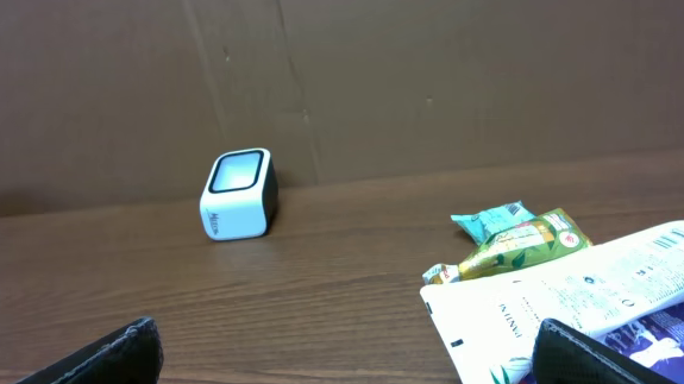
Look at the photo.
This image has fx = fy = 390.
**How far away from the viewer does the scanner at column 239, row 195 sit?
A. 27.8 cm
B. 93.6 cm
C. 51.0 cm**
C. 51.0 cm

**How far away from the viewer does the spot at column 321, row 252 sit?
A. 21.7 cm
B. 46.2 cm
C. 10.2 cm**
B. 46.2 cm

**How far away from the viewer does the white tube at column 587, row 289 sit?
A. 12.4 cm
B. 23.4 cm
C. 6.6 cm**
B. 23.4 cm

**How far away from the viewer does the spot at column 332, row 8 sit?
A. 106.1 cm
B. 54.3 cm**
B. 54.3 cm

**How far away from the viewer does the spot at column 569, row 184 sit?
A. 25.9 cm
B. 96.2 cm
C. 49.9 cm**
C. 49.9 cm

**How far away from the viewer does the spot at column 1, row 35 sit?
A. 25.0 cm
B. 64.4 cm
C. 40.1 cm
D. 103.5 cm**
B. 64.4 cm

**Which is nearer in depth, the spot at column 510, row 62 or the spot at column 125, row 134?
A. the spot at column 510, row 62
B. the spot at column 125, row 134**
A. the spot at column 510, row 62

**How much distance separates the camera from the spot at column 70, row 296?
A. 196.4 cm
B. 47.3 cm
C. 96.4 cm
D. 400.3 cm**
B. 47.3 cm

